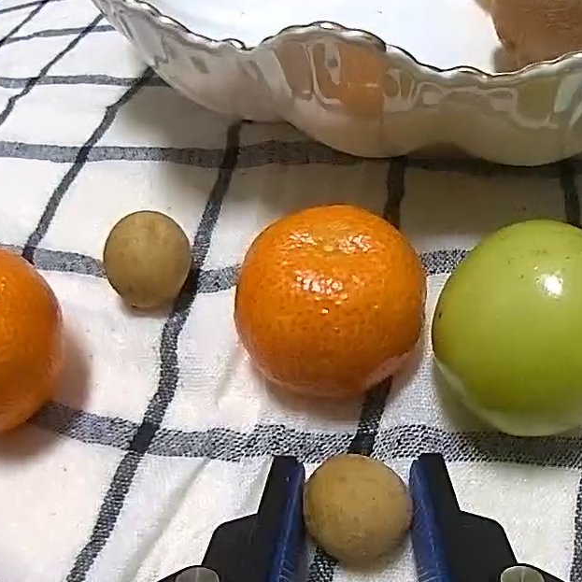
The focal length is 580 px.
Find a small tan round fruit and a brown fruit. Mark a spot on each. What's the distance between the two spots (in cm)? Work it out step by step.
Small tan round fruit: at (359, 510), depth ≈ 11.0 cm
Brown fruit: at (577, 0), depth ≈ 17.6 cm
Gap across the image ≈ 17.4 cm
Depth gap = 17.6 - 11.0 = 6.6 cm
Distance = √(gap across the image² + depth gap²) = √(17.4² + 6.6²) = 18.6 cm
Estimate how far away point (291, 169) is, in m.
0.19
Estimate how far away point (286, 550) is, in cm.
9.1
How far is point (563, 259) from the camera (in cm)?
11.3
